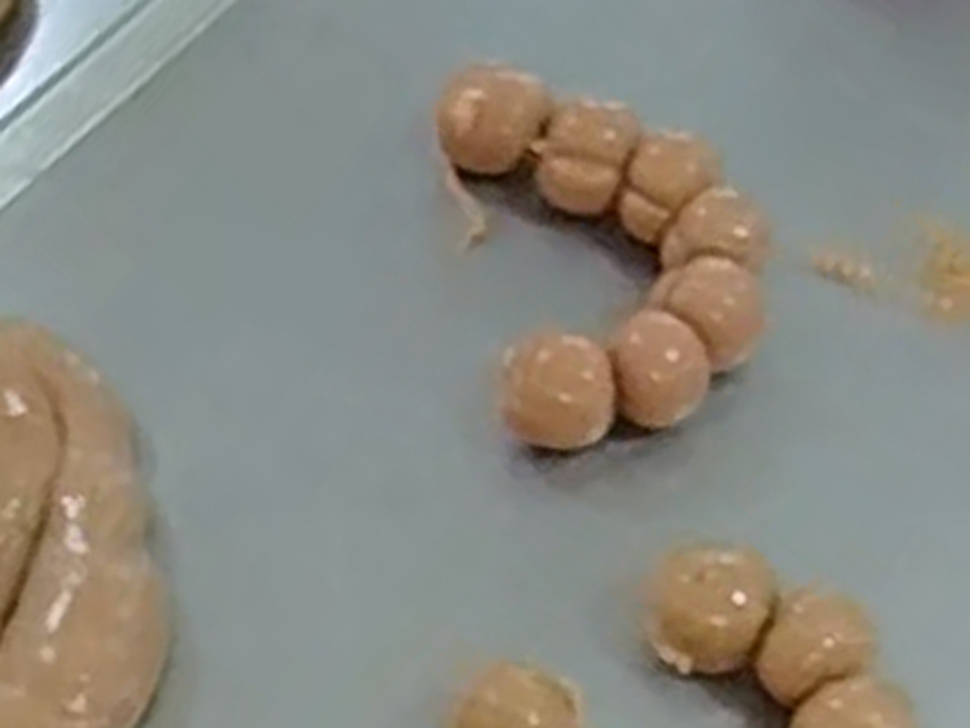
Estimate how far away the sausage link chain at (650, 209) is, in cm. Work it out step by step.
Opposite edges: (535, 76), (535, 451)
Real size ~ 12.7 cm
Size in the image = 451 - 76 = 375 px
Focal length ~ 1760 px
Depth = focal length * real size / size in the image = 1760 * 12.7 / 375 = 59.6 cm
